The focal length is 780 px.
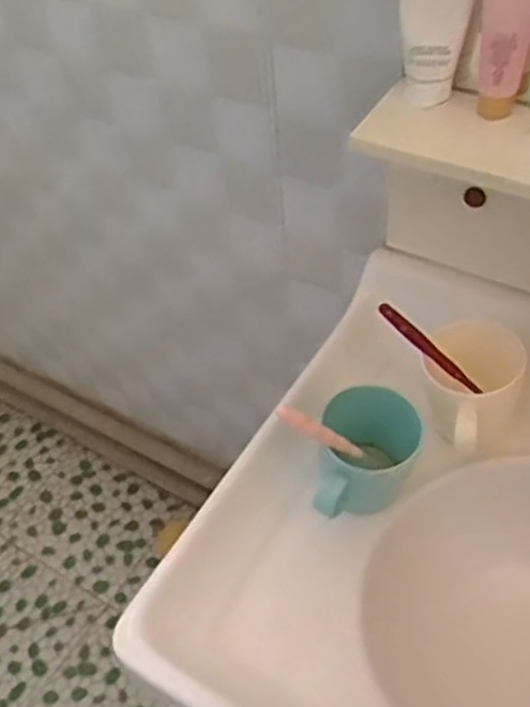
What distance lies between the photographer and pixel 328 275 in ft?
2.994

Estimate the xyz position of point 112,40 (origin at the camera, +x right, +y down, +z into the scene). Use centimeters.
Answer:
(-16.8, -34.6, 85.6)

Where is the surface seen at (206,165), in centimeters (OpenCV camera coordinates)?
(-6.7, -21.4, 88.9)

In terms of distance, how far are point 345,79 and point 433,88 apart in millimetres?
117

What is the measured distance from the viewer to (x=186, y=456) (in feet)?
4.667

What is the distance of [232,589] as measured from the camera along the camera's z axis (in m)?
0.649

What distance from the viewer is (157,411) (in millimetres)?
1392

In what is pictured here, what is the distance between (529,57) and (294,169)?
0.934 ft

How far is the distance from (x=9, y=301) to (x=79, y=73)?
0.640 m

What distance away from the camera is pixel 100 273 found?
121.0 centimetres

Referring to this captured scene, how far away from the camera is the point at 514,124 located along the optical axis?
0.627m

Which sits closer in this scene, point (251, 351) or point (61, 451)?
point (251, 351)

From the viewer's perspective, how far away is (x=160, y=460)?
4.889ft

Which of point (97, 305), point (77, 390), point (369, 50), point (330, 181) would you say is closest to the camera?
point (369, 50)

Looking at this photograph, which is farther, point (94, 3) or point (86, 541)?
point (86, 541)

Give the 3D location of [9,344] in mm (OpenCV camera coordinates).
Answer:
(-527, -19, 1585)

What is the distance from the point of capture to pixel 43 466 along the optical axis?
1.703 meters

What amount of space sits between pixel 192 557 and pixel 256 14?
49.4 centimetres

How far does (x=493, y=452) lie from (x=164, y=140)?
1.626 ft

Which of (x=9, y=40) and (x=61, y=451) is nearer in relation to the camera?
(x=9, y=40)

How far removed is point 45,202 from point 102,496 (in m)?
0.714

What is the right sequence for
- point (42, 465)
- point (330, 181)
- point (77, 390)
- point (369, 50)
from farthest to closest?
1. point (42, 465)
2. point (77, 390)
3. point (330, 181)
4. point (369, 50)

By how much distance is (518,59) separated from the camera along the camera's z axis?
23.59 inches
